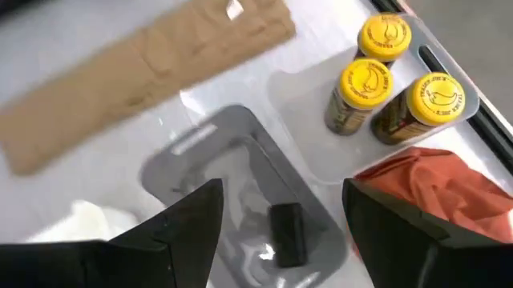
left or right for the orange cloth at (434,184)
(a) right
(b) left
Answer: a
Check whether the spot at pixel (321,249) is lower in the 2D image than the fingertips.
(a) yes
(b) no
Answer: a
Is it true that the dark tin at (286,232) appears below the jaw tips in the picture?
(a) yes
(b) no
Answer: a
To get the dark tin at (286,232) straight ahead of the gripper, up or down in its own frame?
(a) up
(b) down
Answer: b
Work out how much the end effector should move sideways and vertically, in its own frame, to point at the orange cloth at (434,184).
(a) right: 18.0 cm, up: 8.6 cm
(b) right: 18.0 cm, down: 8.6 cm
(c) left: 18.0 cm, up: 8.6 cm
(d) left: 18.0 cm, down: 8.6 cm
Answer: b
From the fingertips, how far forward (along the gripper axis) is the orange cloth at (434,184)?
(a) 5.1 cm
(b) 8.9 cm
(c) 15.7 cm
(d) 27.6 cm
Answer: c
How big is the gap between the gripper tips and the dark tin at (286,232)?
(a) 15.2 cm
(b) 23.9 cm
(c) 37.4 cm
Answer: a
